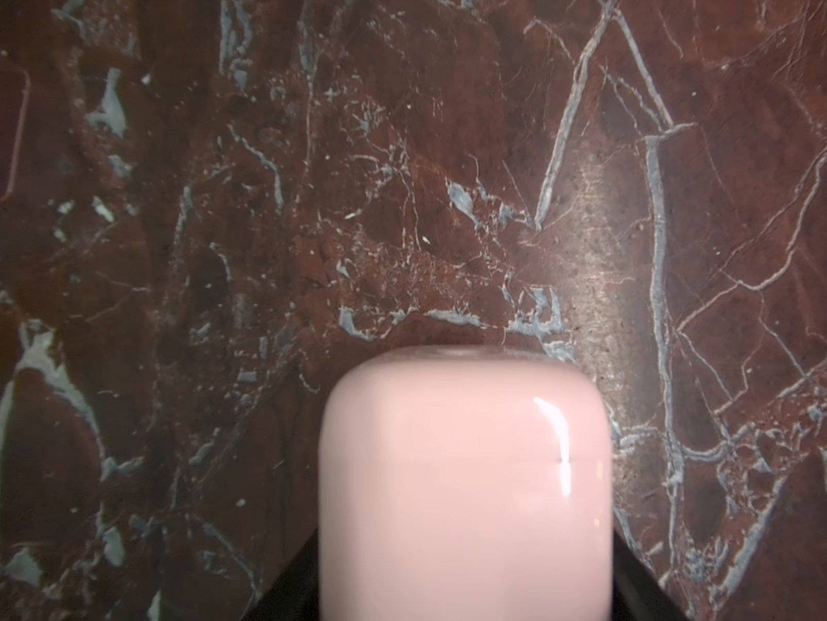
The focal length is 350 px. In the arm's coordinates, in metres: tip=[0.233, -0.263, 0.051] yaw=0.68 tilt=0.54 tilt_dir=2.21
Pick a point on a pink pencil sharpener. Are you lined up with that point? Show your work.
Pink pencil sharpener: at (465, 484)
Where the gripper would land: (462, 505)
Gap right in the picture ~ -0.001 m
Gap up in the picture ~ 0.020 m
Picture right, in the arm's axes = (cos(yaw), sin(yaw)) = (cos(0.68), sin(0.68)) = (0.778, 0.629)
Picture up, in the arm's axes = (-sin(yaw), cos(yaw)) = (-0.629, 0.778)
Move = gap right * picture right + gap up * picture up = -0.001 * (0.778, 0.629) + 0.020 * (-0.629, 0.778) = (-0.013, 0.015) m
Goal = tip + move = (0.233, -0.263) + (-0.013, 0.015) = (0.220, -0.248) m
Length of the move = sqrt((-0.013)**2 + 0.015**2) = 0.01985 m
Lined up (within 0.02 m)? 0.01985 < 0.02, so yes
